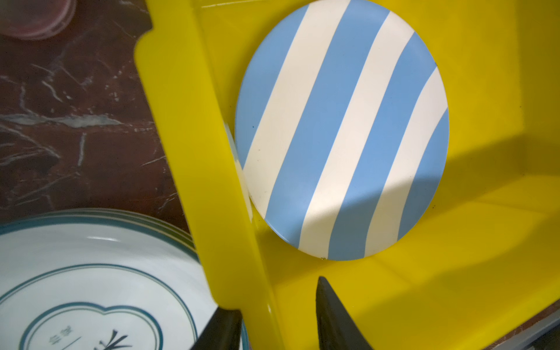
### is the camera less than 30 cm away from point (354, 156)
A. No B. Yes
B

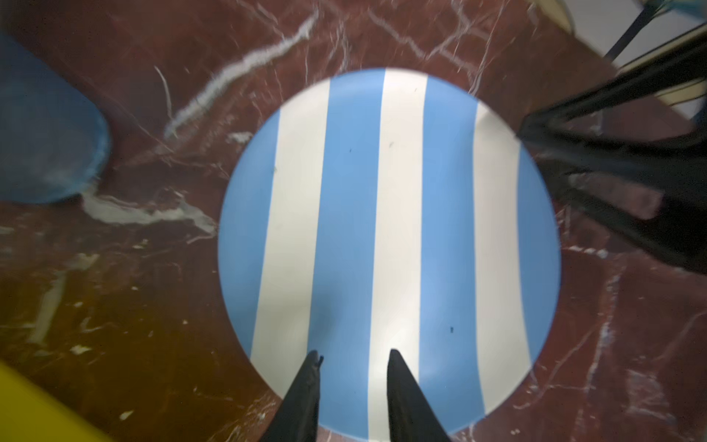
### is the camera less than 20 cm away from point (235, 418)
A. No B. Yes
B

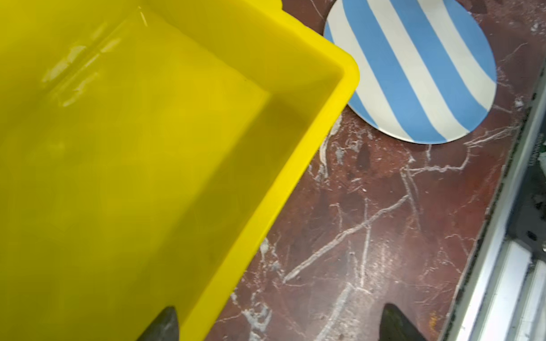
### is the camera less than 40 cm away from point (533, 247)
A. No B. Yes
B

